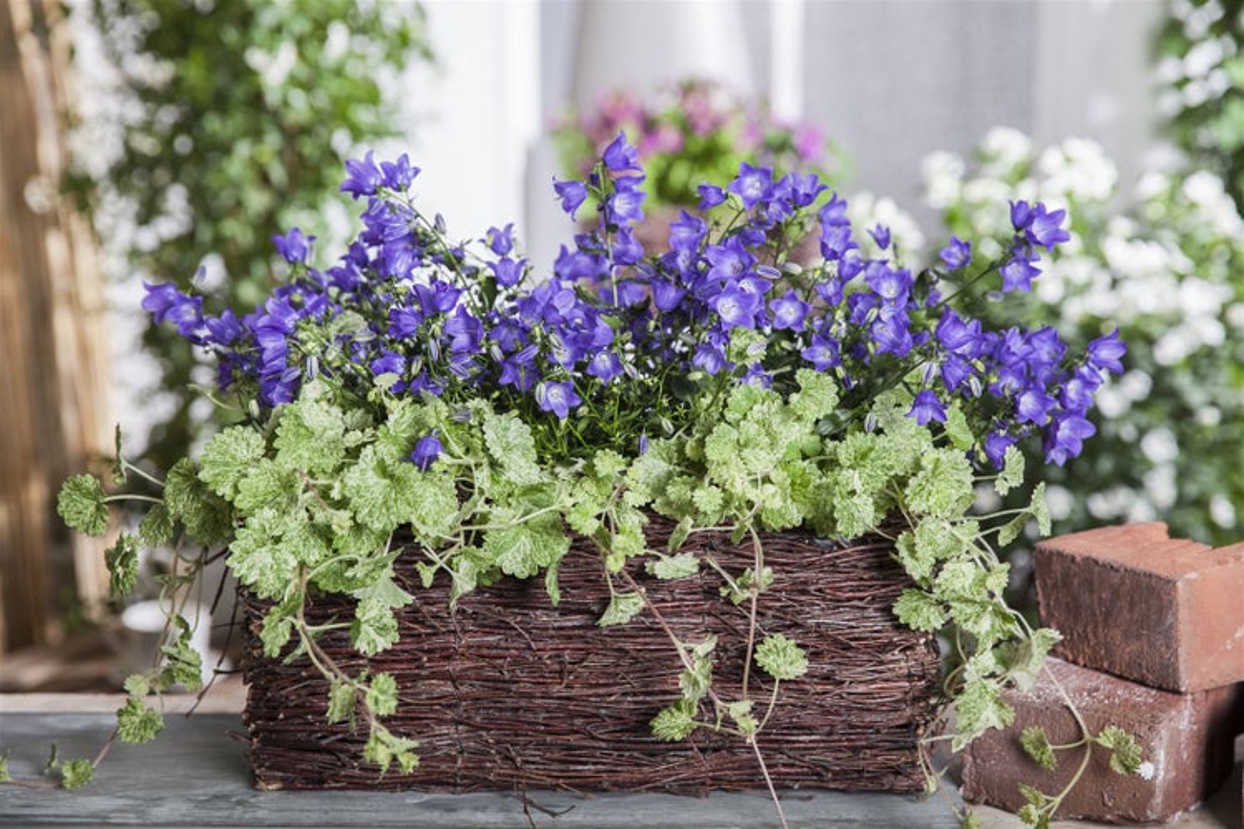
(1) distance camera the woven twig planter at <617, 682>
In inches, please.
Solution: The woven twig planter at <617, 682> sits about 42.2 inches away.
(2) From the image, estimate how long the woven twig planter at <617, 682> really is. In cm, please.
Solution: It measures roughly 39.0 centimeters.
